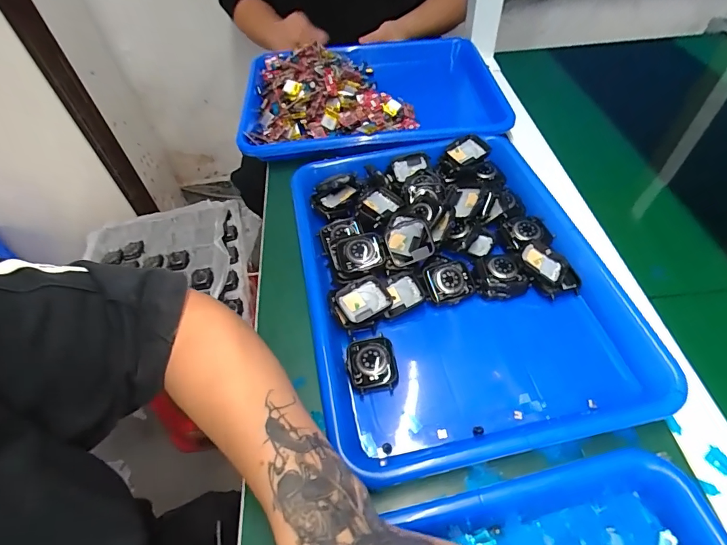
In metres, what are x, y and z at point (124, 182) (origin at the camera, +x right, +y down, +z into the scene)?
(-0.669, -0.253, 1.155)

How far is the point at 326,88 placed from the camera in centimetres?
50.5

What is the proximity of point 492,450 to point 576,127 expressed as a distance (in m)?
0.73

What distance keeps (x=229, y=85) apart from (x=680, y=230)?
3.952 ft

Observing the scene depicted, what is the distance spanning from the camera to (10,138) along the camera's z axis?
1.01 m

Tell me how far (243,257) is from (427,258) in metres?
0.50

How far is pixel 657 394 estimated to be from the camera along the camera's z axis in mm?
281

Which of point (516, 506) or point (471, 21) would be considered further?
point (471, 21)

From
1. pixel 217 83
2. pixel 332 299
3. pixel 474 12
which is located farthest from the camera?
pixel 217 83

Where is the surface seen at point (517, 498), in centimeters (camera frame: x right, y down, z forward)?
(9.3, 13.7, 25.0)

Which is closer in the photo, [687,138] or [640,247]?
[687,138]

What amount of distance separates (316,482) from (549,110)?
2.504 ft

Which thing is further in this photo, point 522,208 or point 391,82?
point 391,82

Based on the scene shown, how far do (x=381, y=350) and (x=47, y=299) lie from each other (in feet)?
0.74

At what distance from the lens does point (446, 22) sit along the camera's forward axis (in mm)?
850

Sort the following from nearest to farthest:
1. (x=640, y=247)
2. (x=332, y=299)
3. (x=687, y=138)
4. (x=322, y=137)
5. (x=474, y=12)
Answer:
1. (x=332, y=299)
2. (x=322, y=137)
3. (x=474, y=12)
4. (x=687, y=138)
5. (x=640, y=247)

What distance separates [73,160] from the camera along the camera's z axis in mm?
1077

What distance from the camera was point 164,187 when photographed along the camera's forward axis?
134.9 cm

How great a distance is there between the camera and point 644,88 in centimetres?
72.5

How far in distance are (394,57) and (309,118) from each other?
200 millimetres

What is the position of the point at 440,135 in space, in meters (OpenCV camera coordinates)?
(0.087, -0.155, 0.468)

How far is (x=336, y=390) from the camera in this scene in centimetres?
31.9

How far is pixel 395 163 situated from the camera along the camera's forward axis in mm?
457
